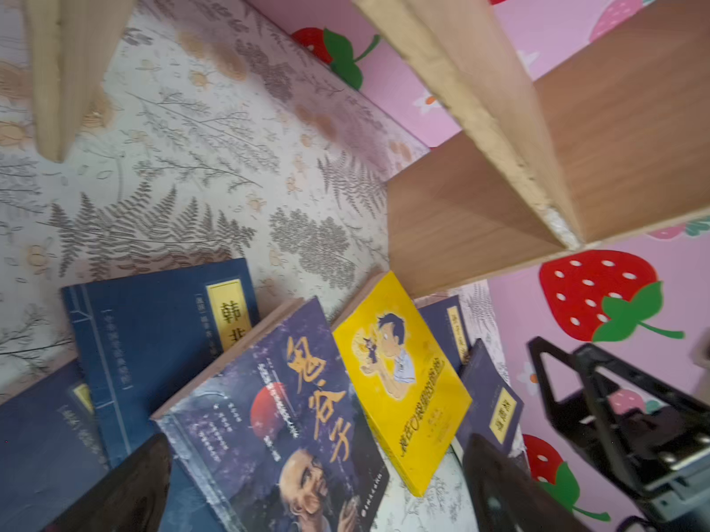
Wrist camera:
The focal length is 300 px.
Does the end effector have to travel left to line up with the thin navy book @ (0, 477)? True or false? True.
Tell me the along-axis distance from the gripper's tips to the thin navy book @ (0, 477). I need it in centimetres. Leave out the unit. 3.8
